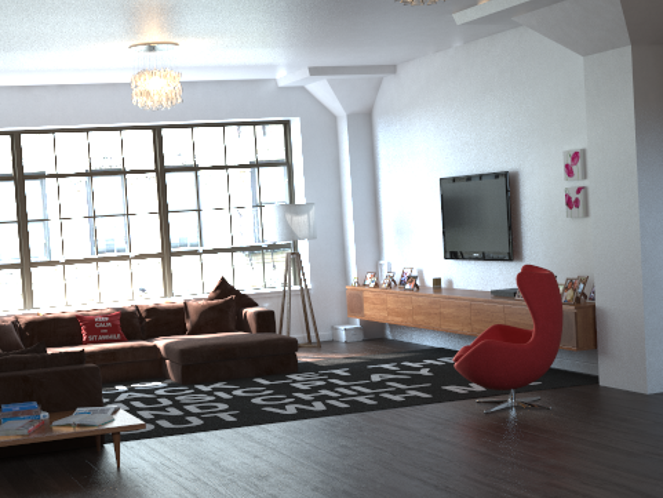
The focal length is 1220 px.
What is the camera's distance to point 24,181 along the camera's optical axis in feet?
42.7

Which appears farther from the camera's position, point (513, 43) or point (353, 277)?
point (353, 277)

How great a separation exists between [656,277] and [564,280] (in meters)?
1.49

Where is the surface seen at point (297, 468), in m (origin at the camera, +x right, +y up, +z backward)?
(-0.20, -1.29, -7.15)

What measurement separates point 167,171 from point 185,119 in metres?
0.66

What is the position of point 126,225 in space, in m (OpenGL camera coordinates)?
(-2.28, 0.26, -13.46)

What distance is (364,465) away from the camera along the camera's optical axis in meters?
7.12

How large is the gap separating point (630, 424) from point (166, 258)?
688cm

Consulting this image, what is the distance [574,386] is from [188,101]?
19.0ft

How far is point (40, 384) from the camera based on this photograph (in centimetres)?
804

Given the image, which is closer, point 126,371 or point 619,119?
point 619,119

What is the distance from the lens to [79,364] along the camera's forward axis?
831 cm

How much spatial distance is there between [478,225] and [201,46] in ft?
10.2

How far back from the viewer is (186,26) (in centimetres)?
955

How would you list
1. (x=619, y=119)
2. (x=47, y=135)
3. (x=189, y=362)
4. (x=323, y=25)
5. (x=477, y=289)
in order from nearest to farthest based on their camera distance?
(x=619, y=119)
(x=323, y=25)
(x=189, y=362)
(x=477, y=289)
(x=47, y=135)

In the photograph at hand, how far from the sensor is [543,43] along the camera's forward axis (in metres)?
10.6

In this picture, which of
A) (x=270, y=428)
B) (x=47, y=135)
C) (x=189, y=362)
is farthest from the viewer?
(x=47, y=135)

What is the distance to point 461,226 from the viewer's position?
12.0 meters

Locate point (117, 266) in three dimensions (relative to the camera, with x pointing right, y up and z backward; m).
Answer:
(-2.37, -0.20, -13.46)

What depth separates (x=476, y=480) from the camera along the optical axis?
21.6 ft

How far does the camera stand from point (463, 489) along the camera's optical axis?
641cm

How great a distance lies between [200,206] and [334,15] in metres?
4.71
